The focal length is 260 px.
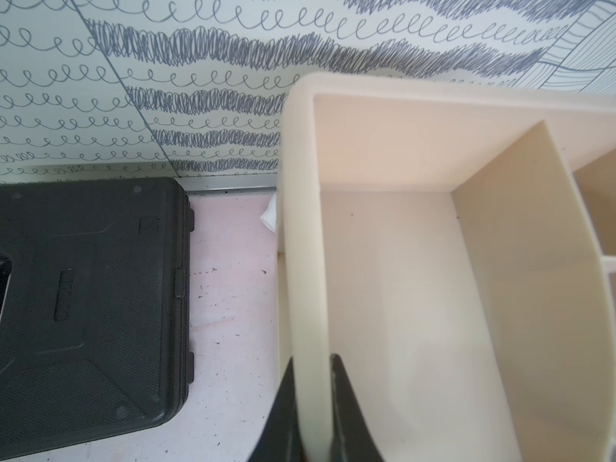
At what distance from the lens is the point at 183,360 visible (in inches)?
10.61

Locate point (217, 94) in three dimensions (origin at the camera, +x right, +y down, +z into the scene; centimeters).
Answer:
(-9.0, -12.8, 25.9)

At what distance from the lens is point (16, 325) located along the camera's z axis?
23.6 cm

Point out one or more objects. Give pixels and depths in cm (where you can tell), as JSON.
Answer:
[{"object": "cabinet", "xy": [306, 240]}, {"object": "black case", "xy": [69, 312], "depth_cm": 24.4}]

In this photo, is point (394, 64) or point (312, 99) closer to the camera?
point (312, 99)

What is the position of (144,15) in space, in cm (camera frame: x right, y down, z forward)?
(-11.9, -14.7, 18.8)

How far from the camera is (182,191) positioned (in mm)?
312

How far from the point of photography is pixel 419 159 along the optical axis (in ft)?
0.44

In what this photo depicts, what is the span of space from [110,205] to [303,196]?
11.28 inches

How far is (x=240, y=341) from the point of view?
1.026ft

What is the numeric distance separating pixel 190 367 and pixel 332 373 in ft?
0.84

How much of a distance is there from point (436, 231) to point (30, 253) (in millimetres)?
360

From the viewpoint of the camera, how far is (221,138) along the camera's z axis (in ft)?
1.03

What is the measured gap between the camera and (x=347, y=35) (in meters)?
0.22

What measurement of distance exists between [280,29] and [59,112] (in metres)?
0.23

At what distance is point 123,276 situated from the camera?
0.26 metres

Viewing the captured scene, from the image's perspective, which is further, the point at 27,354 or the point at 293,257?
the point at 27,354

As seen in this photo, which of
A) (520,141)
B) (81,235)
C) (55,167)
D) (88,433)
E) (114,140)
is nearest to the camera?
(520,141)
